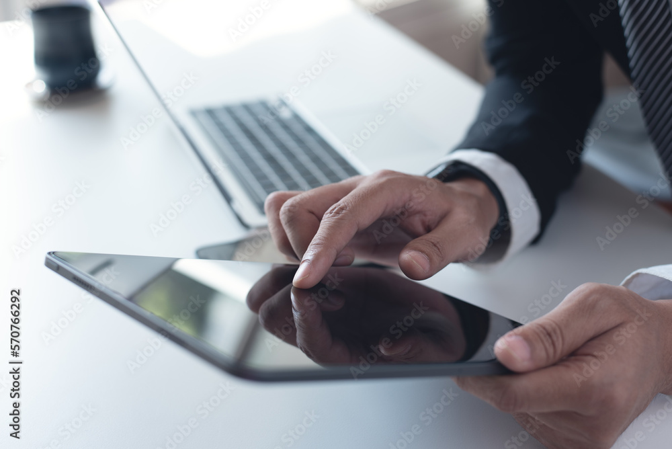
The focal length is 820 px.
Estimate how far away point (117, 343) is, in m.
0.503
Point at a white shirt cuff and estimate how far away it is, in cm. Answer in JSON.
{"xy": [510, 195], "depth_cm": 58.8}
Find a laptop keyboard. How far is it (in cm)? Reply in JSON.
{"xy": [272, 148], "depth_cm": 67.0}
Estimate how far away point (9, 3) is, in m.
1.047
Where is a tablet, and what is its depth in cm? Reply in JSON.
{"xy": [294, 318], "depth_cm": 44.3}
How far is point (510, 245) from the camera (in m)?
0.571
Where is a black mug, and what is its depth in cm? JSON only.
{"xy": [64, 47], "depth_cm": 77.2}
